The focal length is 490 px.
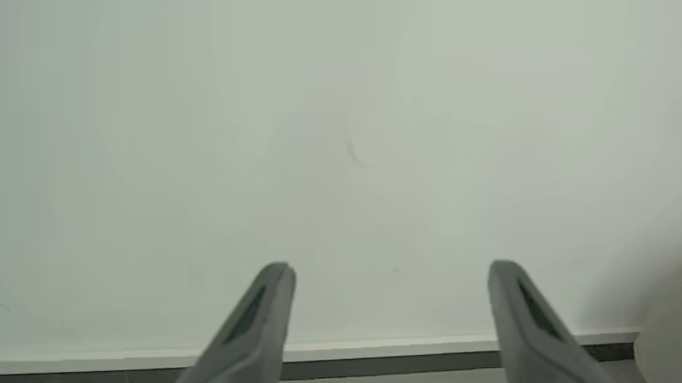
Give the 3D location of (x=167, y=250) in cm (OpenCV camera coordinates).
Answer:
(-22.1, 7.7, 63.8)

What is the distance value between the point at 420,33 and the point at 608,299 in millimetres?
532

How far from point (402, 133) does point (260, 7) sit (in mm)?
211

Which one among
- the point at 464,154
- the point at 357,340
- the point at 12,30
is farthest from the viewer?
the point at 357,340

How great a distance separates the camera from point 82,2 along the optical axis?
516 mm

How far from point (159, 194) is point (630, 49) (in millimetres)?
601

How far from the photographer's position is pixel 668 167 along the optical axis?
0.656 metres

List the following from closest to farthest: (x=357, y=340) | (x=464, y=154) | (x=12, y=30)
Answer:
1. (x=12, y=30)
2. (x=464, y=154)
3. (x=357, y=340)

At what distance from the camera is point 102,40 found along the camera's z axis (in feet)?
1.744

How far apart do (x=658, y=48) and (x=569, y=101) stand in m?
0.125

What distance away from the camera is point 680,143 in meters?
0.641

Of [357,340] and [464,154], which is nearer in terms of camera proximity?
[464,154]

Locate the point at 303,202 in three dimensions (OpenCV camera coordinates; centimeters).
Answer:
(-4.6, 1.5, 62.8)

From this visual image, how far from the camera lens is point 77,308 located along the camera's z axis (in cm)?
66.1

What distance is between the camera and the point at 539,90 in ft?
1.950

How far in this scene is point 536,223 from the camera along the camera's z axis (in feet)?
2.211

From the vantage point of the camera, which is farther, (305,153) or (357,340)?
(357,340)

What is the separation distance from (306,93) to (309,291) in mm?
277

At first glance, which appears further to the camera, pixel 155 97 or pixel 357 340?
pixel 357 340

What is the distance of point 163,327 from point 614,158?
67.1 cm

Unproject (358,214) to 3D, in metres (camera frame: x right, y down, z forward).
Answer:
(0.025, 0.031, 0.643)

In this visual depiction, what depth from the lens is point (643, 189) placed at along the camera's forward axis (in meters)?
0.666

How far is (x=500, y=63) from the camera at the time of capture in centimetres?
57.6
